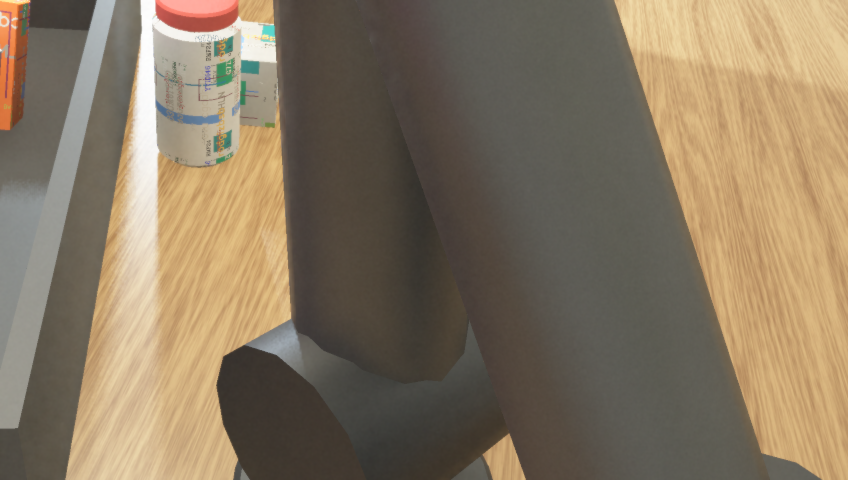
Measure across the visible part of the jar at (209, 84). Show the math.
Physical size ≈ 6.3 cm
Edges: (154, 84), (239, 84)
Apparent size = 239 − 154 = 85 px
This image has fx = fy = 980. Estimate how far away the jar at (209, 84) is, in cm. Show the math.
Depth = focal length × physical size / apparent size = 980 × 6.3 / 85 = 72.6 cm
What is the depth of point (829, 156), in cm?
93.3
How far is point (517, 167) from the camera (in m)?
0.300
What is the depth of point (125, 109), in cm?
80.7
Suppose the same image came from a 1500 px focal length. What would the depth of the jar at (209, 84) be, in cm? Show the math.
Depth = focal length × physical size / apparent size = 1500 × 6.3 / 85 = 111.2 cm
